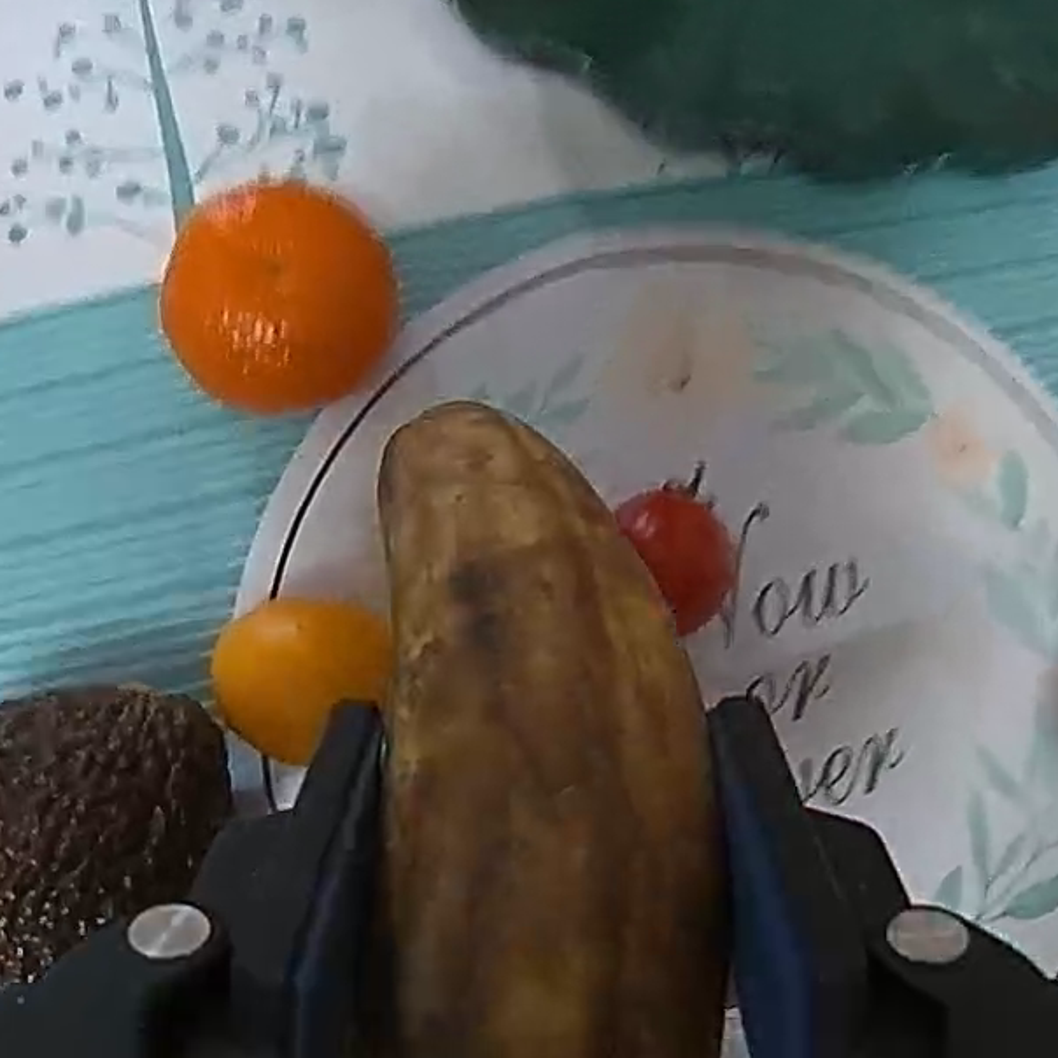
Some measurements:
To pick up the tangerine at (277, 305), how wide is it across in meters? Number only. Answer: 0.045
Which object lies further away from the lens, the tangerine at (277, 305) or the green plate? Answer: green plate
